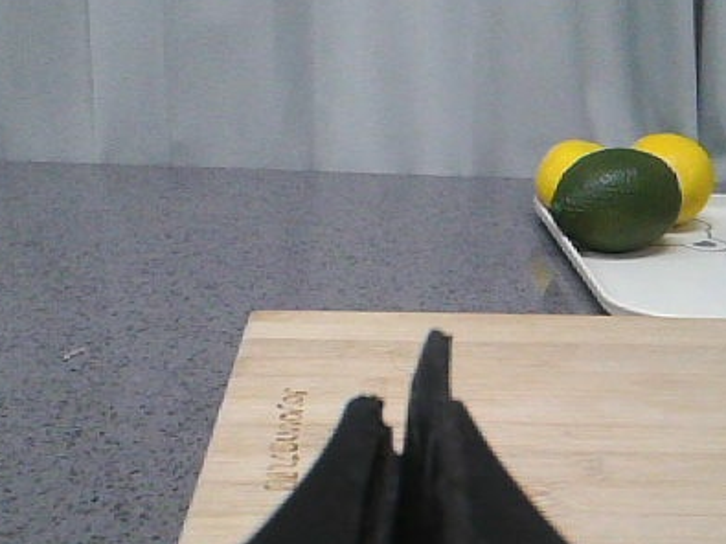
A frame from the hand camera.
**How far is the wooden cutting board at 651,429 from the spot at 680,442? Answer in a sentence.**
The straight-line distance between the wooden cutting board at 651,429 and the spot at 680,442 is 0.5 inches.

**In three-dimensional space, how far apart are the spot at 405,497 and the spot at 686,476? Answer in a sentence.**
Going straight from the spot at 405,497 to the spot at 686,476 covers 8.2 inches.

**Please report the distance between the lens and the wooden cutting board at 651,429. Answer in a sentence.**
The wooden cutting board at 651,429 is at a depth of 12.7 inches.

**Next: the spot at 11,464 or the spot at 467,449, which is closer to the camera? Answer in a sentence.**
Of the spot at 467,449 and the spot at 11,464, the one nearer the lens is the spot at 467,449.

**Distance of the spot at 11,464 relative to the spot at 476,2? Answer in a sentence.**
Between the spot at 476,2 and the spot at 11,464, the distance is 21.8 inches.

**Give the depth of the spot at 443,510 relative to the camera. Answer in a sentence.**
From the lens, the spot at 443,510 is about 3.6 inches away.

